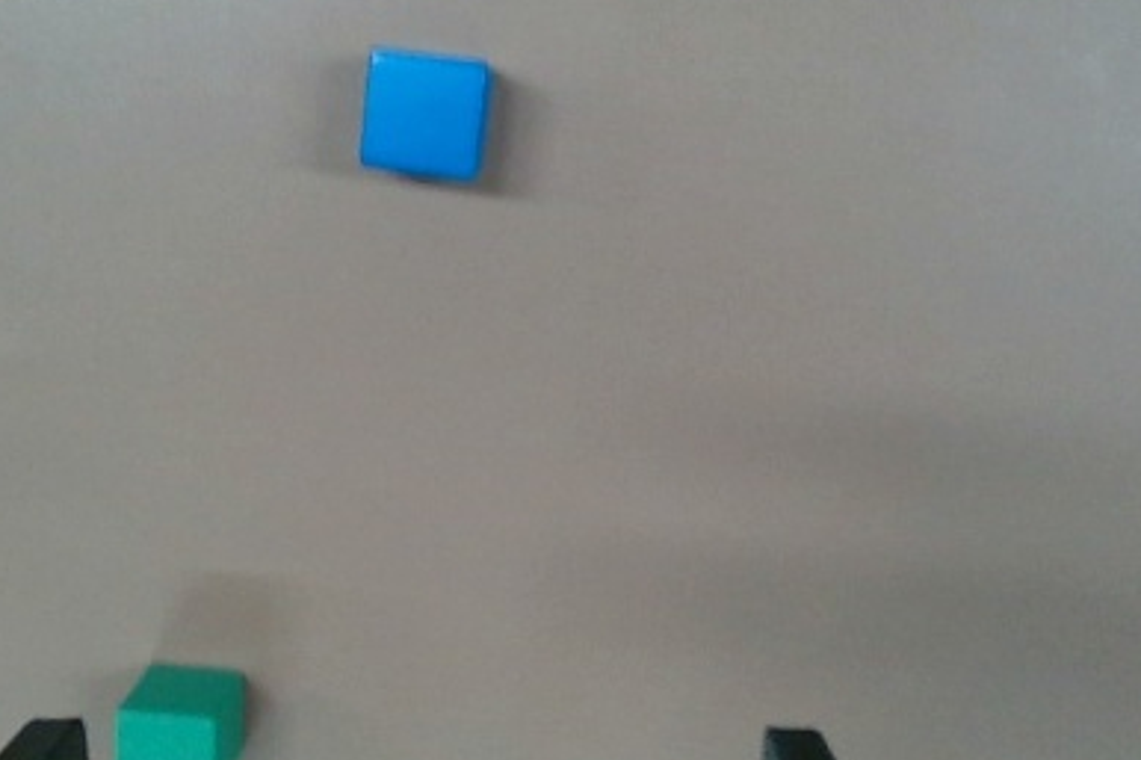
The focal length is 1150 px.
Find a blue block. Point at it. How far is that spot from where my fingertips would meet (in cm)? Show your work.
Where the fingertips would meet: pixel (437, 755), depth ~ 16.4 cm
Blue block: pixel (424, 119), depth ~ 48.2 cm
Forward = object depth - fingertip depth = 48.2 - 16.4 = 31.8 cm
Right of the fingertips ~ -2.7 cm
Down from the fingertips ~ -15.2 cm
Distance = sqrt(forward**2 + right**2 + down**2) = sqrt(31.8**2 + (-2.7)**2 + (-15.2)**2) = 35.3 cm
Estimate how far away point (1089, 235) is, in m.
0.53
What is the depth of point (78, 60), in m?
0.53
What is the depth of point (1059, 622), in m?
0.57
